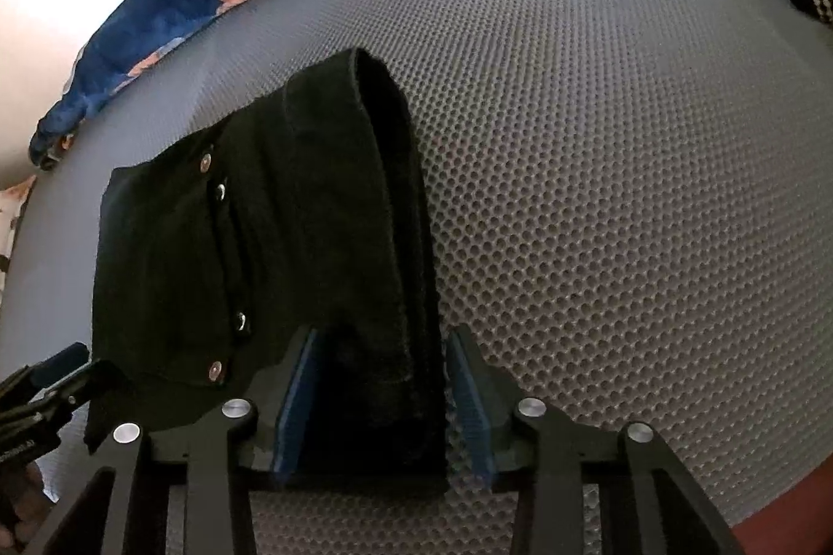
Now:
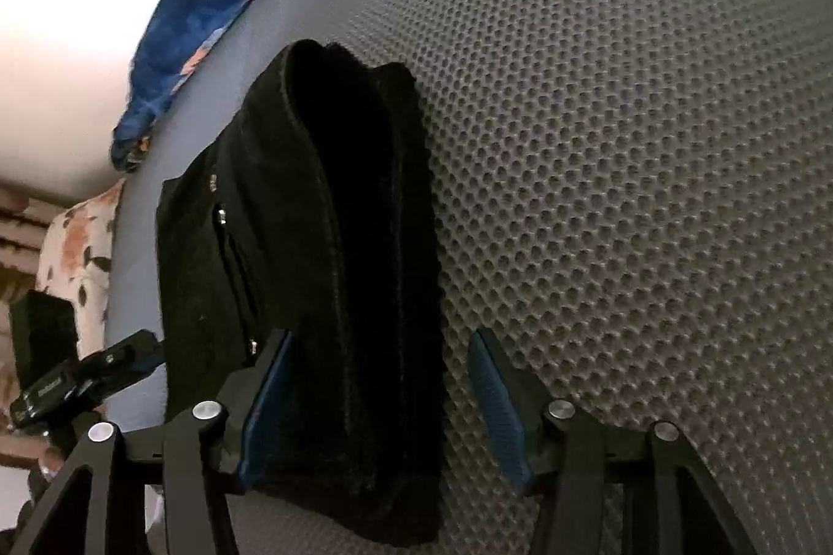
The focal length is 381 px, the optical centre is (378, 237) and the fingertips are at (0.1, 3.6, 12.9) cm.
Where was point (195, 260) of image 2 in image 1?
[163, 240]
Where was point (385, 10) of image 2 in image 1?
[373, 48]
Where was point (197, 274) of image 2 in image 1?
[164, 254]
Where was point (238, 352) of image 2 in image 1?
[219, 329]
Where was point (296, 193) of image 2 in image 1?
[347, 159]
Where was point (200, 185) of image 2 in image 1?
[180, 168]
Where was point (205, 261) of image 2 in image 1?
[180, 238]
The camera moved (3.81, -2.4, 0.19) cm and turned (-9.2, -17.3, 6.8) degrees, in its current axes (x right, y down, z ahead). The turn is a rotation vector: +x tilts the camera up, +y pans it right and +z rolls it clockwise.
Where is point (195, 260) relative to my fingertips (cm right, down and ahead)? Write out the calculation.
In image 1: (163, 240)
Lens distortion: too large to triangulate
Depth ~ 20.1 cm
Right of the camera ~ -10.6 cm
Down from the camera ~ 1.3 cm
Offset = (right, down, depth) - fingertips = (-10.6, 1.3, 20.1) - (0.1, 3.6, 12.9) = (-10.7, -2.3, 7.2) cm
Between the fingers? no
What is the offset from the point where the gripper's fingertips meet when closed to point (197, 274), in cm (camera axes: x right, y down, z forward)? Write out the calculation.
In image 1: (164, 254)
Lens distortion: too large to triangulate
Depth ~ 19.8 cm
Right of the camera ~ -10.3 cm
Down from the camera ~ 2.1 cm
Offset = (right, down, depth) - fingertips = (-10.3, 2.1, 19.8) - (0.1, 3.6, 12.9) = (-10.4, -1.5, 6.9) cm
Between the fingers? no
